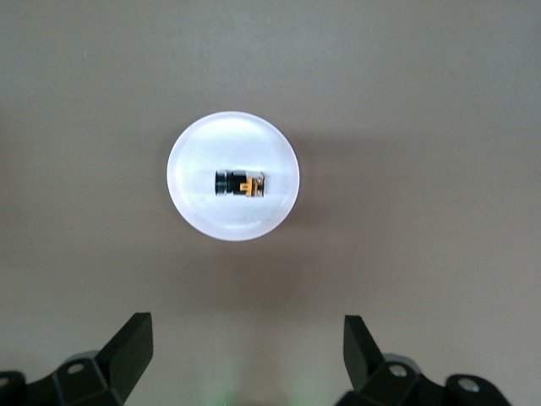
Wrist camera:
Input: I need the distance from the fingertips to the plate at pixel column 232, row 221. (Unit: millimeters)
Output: about 337 millimeters
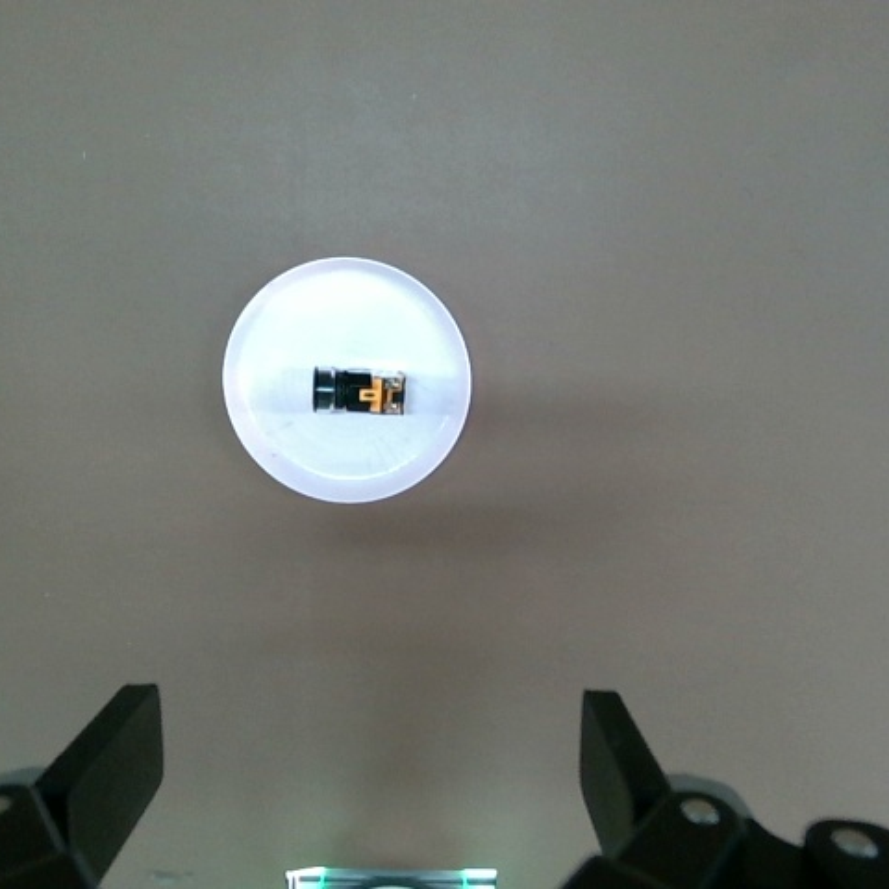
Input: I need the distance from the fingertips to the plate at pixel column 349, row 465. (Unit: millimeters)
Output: about 412 millimeters
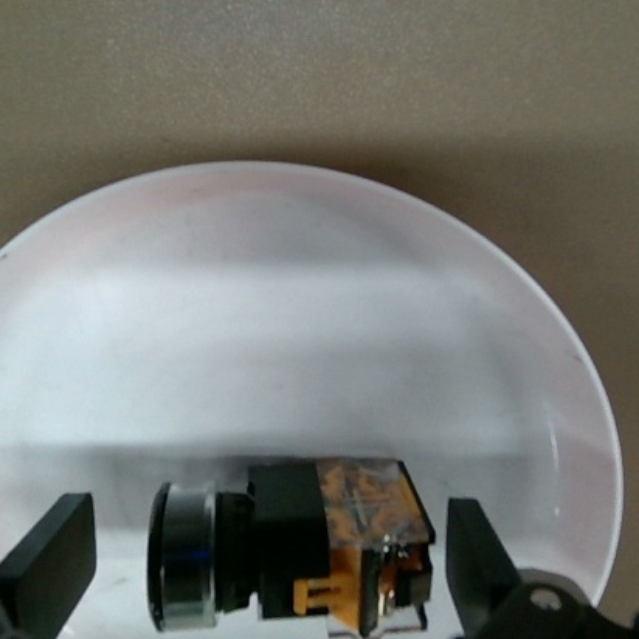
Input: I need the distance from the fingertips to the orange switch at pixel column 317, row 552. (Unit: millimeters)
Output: about 28 millimeters
